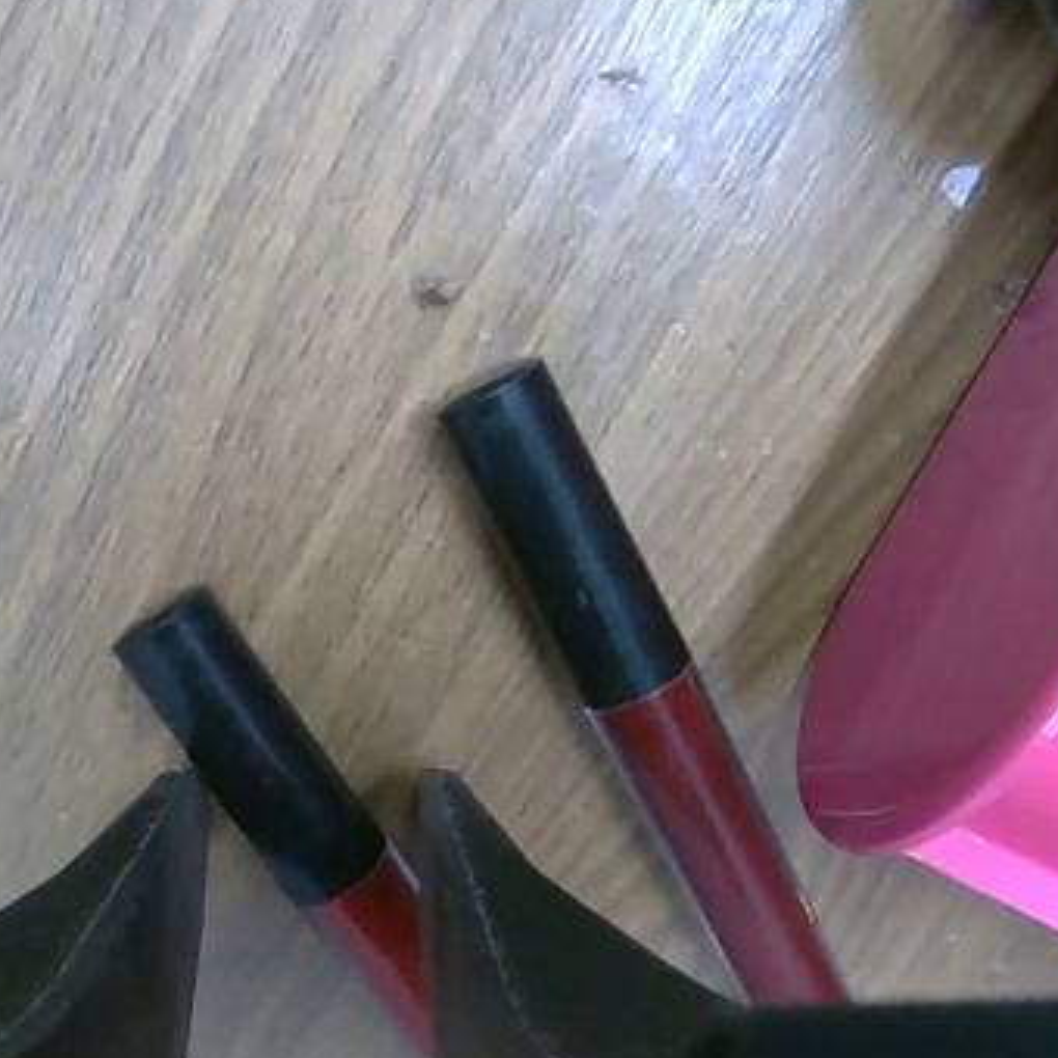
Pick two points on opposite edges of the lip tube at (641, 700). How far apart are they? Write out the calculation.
Physical span ≈ 1.3 cm
Edge pixels: (595, 724), (695, 674)
Span in the image = √((695 - 595)² + (724 - 674)²) = 112 px
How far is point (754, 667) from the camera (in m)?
0.149
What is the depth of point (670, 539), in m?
0.145
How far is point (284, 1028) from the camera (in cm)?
16.2
